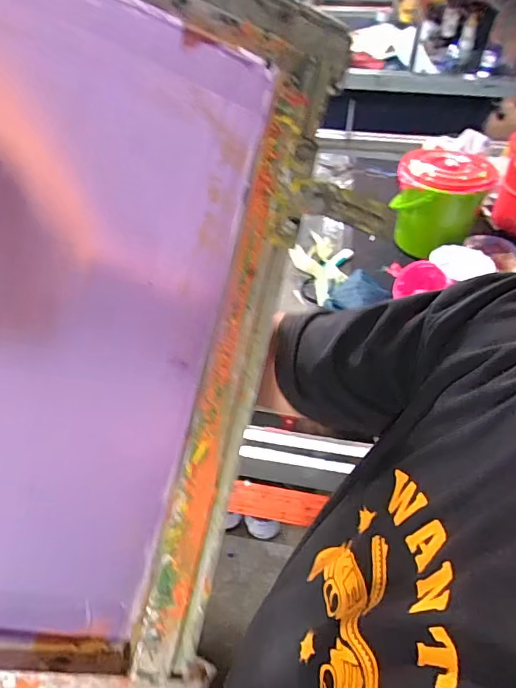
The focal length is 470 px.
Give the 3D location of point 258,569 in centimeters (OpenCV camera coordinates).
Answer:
(0.0, 71.0, 147.5)

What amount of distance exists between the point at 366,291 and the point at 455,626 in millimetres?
885

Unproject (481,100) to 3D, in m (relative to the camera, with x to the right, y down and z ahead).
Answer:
(1.061, -1.152, 2.223)

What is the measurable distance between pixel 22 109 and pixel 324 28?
0.23 m

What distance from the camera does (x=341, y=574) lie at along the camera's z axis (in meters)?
0.34

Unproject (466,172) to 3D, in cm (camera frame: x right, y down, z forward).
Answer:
(47.6, -39.0, 106.9)

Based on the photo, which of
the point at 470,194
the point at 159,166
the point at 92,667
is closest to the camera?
the point at 92,667

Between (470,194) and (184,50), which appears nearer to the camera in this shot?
(184,50)

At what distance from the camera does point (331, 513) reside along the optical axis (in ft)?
1.38

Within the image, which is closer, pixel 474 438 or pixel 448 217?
pixel 474 438

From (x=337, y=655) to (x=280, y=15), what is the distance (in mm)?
450

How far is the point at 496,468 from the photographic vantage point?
0.25 m

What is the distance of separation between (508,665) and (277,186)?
0.30 meters

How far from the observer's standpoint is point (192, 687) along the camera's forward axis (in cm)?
31.4

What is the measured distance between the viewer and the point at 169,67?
0.35 meters

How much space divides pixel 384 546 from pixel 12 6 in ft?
1.45

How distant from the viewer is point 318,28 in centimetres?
36.2

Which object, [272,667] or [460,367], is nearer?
[460,367]

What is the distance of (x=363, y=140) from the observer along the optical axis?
1691 millimetres

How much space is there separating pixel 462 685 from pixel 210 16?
43.4 cm

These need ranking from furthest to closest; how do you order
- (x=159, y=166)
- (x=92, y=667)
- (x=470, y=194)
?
(x=470, y=194), (x=159, y=166), (x=92, y=667)

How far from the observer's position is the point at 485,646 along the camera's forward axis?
0.20 meters

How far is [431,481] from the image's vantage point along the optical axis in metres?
0.29
